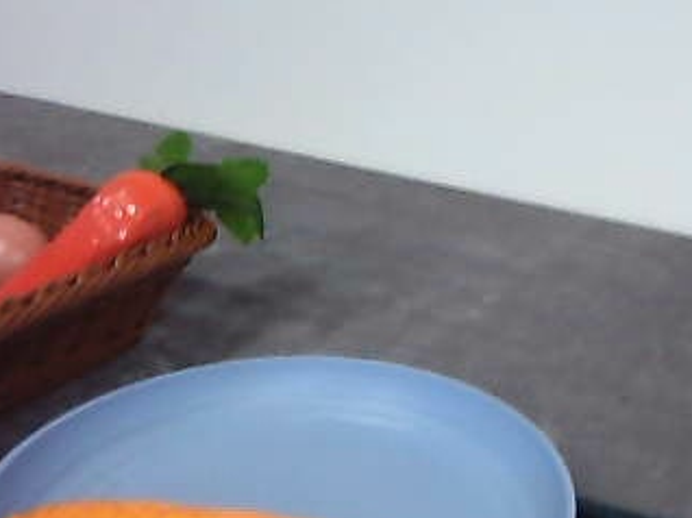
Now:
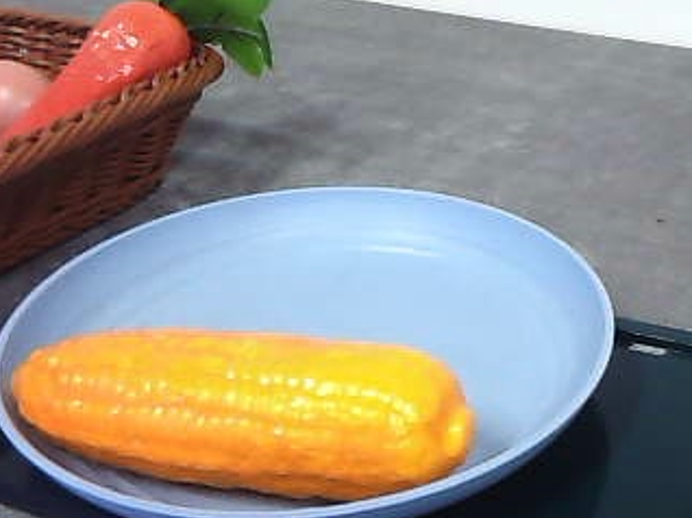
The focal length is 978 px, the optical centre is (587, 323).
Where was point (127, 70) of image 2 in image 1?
[123, 236]
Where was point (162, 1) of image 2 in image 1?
[163, 172]
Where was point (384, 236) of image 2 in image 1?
[357, 406]
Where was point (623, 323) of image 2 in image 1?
[584, 504]
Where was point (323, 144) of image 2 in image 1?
[302, 306]
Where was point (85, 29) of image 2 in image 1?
[85, 189]
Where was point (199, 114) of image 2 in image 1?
[185, 273]
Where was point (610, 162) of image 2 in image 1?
[578, 338]
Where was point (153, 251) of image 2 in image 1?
[131, 414]
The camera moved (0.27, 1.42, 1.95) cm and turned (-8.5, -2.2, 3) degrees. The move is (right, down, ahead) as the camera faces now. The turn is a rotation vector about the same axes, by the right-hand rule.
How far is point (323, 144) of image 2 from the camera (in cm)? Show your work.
Match in image 1: (302, 306)
Lens distortion: small
Without the rotation = (302, 306) rotated by (8.5, 2.2, -3) degrees = (335, 175)
Parallax in y = 175 - 144 = 31 px
Pixels from centre = 175 - 323 = -148 px
Depth = (focal length * move down - pixels from centre * move ahead) / parallax = (978 * 1.42 - (-148) * 1.95) / 31 = (1388.76 - (-288.6)) / 31 = 1677.36 / 31 = 54.1 cm
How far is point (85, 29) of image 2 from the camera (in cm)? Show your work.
Match in image 1: (85, 189)
Lens distortion: small
Without the rotation = (85, 189) rotated by (8.5, 2.2, -3) degrees = (107, 67)
Parallax in y = 67 - 29 = 38 px
Pixels from centre = 67 - 323 = -256 px
Depth = (focal length * move down - pixels from centre * move ahead) / parallax = (978 * 1.42 - (-256) * 1.95) / 38 = (1388.76 - (-499.2)) / 38 = 1887.96 / 38 = 49.7 cm
